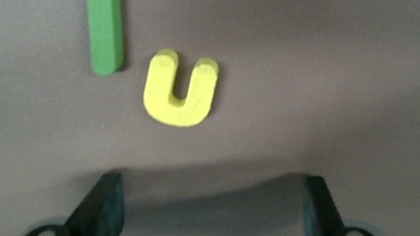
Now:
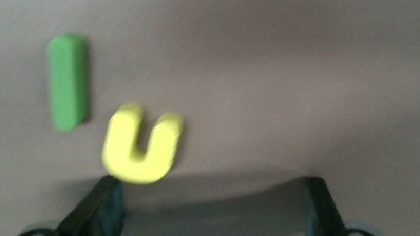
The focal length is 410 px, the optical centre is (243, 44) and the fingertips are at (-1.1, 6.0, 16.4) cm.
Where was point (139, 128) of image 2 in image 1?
[176, 73]
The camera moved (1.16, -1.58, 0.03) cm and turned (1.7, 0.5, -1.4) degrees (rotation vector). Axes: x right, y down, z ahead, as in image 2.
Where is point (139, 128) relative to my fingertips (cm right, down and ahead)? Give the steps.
Same point in image 1: (176, 73)
Lens distortion: small
Corrected for the turn = (176, 73) rotated by (-1.7, -0.5, 1.4) degrees = (171, 84)
Disparity in y = 84 - 128 = -44 px
Pixels from centre = 84 - 44 = 40 px
Depth = (focal length · move down - pixels from centre · move ahead) / disparity = (410 · (-1.58) - 40 · 0.03) / (-44) = (-647.8 - 1.2) / (-44) = -649 / (-44) = 14.8 cm
Right of the camera = (x - centre x) · depth / focal length = (139 - 243) · 14.8 / 410 = -3.8 cm
Down from the camera = (y - centre y) · depth / focal length = (128 - 44) · 14.8 / 410 = 3.0 cm
From the fingertips = (right, down, depth) - fingertips = (-3.8, 3.0, 14.8) - (-1.1, 6.0, 16.4) = (-2.7, -3.0, -1.6) cm
Would the fingertips close on that exact spot? no
